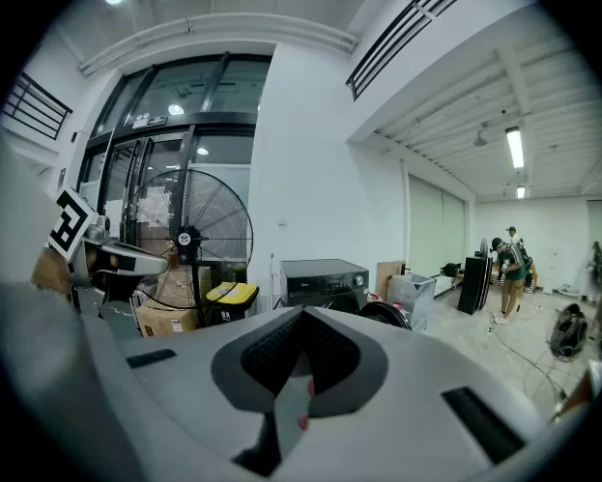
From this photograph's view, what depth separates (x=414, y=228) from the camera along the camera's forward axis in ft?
7.609

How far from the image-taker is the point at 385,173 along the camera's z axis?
1867mm

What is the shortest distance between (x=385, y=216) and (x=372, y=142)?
3.561 ft

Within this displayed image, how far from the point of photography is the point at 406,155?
74.10 inches

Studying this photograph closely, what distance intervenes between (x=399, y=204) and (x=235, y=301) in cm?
250.1

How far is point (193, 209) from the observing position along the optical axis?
716 mm

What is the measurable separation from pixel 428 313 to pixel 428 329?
318 millimetres

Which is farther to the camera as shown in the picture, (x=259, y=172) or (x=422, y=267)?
(x=422, y=267)

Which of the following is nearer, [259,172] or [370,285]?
[259,172]

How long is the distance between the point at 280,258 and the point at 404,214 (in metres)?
2.024

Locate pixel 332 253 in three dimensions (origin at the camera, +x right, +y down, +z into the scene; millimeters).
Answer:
(378, 150, 1700)

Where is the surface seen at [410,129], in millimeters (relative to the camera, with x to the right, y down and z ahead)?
(1479, -1504, 1377)

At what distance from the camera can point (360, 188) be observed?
69.18 inches

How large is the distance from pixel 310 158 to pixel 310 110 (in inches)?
29.34

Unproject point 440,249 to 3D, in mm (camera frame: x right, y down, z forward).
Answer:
(3327, 240, 2677)

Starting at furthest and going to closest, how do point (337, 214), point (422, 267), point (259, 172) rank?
point (422, 267), point (337, 214), point (259, 172)

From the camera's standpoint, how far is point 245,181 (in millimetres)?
1674

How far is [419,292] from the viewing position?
144.9cm

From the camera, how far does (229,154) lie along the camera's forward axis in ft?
5.384

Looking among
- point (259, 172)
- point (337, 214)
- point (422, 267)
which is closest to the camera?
point (259, 172)

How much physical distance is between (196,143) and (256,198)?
4.269ft

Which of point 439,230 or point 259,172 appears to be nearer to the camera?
point 259,172

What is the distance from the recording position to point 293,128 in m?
1.473
